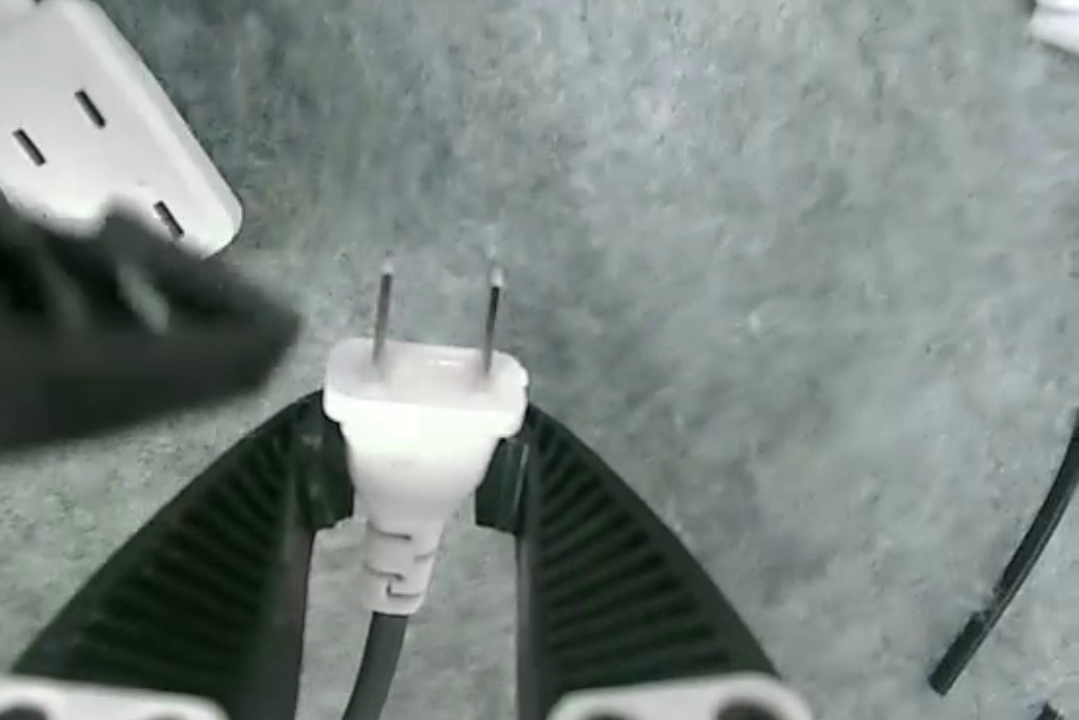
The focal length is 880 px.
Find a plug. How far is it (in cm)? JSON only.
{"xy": [422, 391], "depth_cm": 11.1}
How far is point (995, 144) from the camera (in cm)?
20.0
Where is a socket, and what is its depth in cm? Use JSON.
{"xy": [79, 136], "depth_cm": 14.9}
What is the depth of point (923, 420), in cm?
21.7
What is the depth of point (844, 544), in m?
0.223
